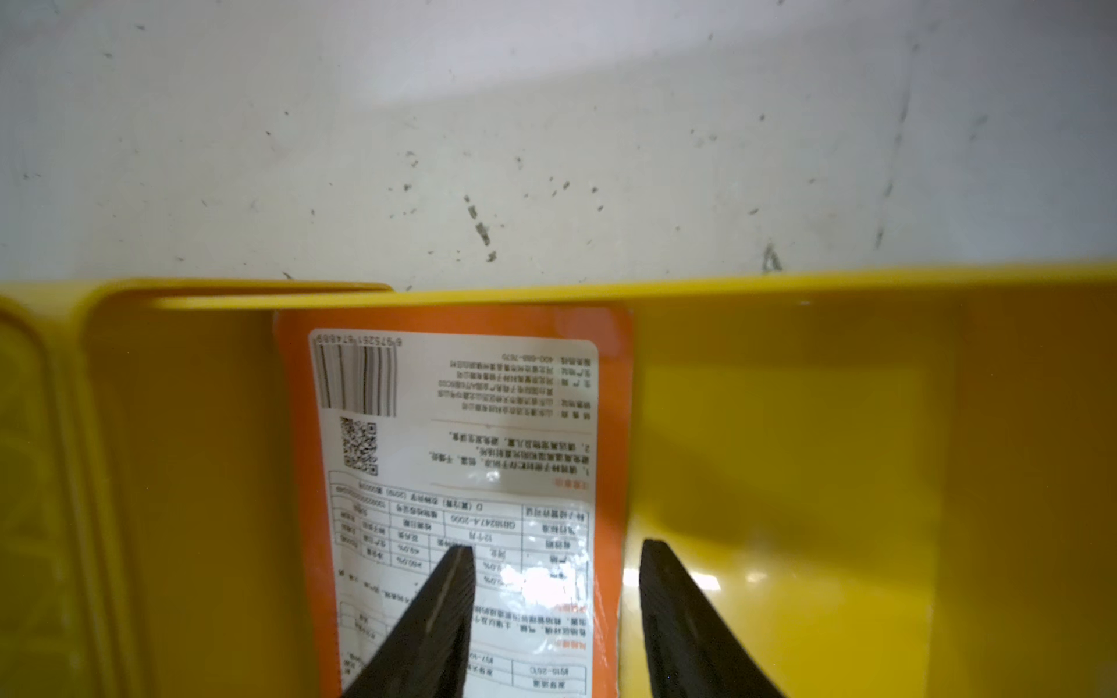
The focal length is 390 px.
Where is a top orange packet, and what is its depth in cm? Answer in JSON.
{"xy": [448, 405], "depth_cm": 11.4}
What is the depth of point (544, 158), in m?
0.11
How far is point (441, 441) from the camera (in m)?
0.12
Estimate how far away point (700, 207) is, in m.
0.10
